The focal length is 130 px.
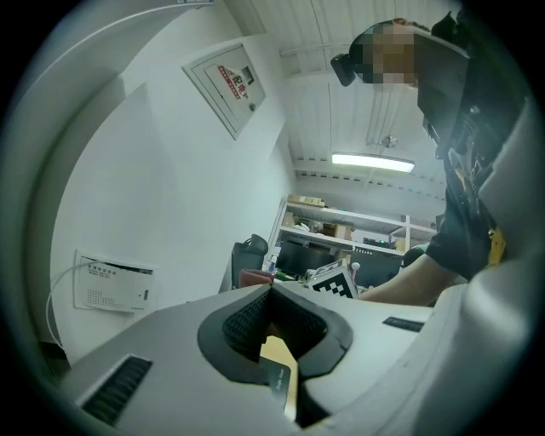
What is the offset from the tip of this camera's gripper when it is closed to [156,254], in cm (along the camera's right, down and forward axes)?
(-47.9, 9.6, 30.4)

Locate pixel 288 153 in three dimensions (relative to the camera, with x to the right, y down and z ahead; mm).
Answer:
(294, -1105, 2061)

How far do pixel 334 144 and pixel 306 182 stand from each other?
1102 millimetres

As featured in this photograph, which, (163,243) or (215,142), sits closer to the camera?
(163,243)

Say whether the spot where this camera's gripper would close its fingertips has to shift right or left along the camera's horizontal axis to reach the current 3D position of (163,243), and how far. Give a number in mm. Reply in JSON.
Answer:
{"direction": "left", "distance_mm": 458}

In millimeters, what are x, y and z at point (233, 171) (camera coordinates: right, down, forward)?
(-227, -283, 741)

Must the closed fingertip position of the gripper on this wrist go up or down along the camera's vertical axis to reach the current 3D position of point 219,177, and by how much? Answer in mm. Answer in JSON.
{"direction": "up", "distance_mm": 273}

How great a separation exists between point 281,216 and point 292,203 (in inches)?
10.82

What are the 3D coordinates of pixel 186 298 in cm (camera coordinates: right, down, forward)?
(-46.1, 44.2, 56.2)

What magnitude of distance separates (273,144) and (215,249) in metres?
1.025

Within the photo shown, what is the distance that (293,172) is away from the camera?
2525 millimetres

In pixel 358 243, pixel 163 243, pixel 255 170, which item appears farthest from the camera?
pixel 358 243

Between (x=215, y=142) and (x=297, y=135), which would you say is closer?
(x=215, y=142)

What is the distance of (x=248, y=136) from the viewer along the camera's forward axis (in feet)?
2.557

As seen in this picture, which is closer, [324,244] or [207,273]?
[207,273]

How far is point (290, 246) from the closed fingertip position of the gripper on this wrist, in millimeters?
1532

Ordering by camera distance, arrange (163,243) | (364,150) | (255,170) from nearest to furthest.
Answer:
1. (163,243)
2. (255,170)
3. (364,150)

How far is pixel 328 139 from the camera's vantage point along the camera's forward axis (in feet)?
5.863

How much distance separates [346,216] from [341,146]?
3.832 ft

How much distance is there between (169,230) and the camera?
18.16 inches

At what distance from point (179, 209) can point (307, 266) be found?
1.416 metres

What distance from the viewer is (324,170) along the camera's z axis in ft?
7.427

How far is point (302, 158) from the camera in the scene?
95.02 inches

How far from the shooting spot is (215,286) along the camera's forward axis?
29.98 inches

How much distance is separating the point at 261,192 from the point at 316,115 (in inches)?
54.06

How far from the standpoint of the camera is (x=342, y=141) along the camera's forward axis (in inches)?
67.89

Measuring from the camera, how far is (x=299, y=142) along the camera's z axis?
2.054 meters
